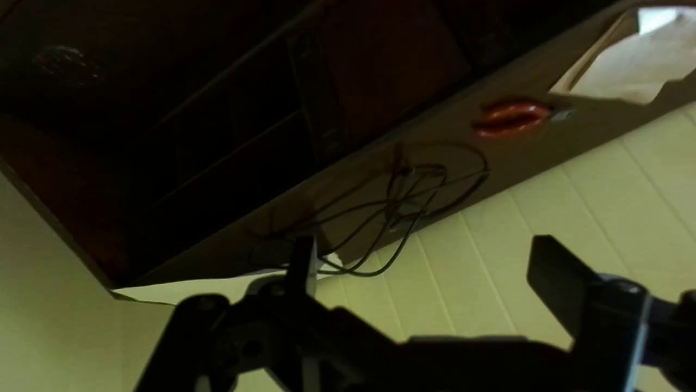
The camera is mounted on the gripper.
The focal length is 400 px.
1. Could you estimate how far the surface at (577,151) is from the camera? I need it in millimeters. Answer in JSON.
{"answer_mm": 571}
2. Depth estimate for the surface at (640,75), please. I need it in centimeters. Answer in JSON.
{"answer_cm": 44.2}
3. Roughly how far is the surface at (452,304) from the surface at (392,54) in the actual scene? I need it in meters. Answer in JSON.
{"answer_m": 0.372}
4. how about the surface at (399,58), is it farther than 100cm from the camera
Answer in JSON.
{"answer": false}
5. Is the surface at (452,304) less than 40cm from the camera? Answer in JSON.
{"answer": false}
